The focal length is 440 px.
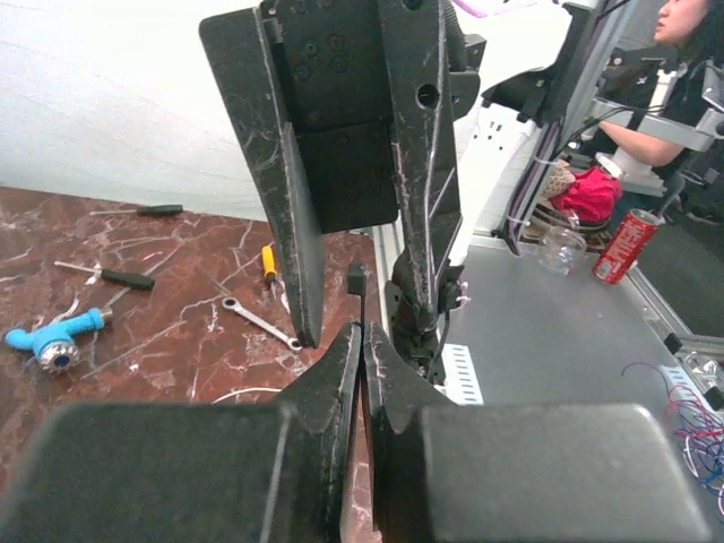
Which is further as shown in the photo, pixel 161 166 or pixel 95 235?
pixel 161 166

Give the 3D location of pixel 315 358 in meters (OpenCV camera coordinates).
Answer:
(-0.064, 0.112, 0.586)

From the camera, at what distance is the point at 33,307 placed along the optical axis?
563mm

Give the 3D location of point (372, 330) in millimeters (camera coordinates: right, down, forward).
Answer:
(3, 17, 127)

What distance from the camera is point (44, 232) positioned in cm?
67.4

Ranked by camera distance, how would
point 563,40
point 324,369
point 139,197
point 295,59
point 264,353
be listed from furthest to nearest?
point 139,197 → point 264,353 → point 563,40 → point 295,59 → point 324,369

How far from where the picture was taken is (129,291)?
0.614 meters

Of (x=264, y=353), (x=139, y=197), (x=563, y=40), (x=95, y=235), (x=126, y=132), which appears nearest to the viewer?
(x=563, y=40)

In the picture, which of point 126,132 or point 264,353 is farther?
point 126,132

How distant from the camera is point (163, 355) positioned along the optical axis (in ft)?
1.787

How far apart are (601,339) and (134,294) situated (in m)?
0.729

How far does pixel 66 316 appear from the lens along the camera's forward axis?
0.562 m

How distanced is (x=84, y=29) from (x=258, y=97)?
28.35 inches

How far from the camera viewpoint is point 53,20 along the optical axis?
0.658 meters

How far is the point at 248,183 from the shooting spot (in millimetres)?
831

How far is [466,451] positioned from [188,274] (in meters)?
0.685

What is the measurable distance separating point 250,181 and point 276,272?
0.227 m

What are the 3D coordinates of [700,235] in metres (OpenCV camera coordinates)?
(1.967, -0.216, 2.555)

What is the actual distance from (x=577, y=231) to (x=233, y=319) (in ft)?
2.226

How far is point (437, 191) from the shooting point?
0.602ft

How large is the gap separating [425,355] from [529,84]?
357 millimetres

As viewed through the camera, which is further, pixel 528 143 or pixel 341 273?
pixel 528 143

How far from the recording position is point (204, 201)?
0.850 metres
